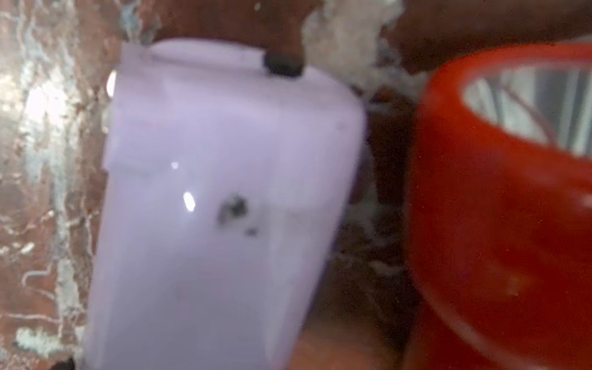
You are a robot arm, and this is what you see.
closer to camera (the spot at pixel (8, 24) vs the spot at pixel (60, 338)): The spot at pixel (8, 24)
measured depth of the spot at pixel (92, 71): 7.5 cm
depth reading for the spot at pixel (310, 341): 12.1 cm
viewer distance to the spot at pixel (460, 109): 7.0 cm
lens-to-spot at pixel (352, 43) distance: 8.4 cm
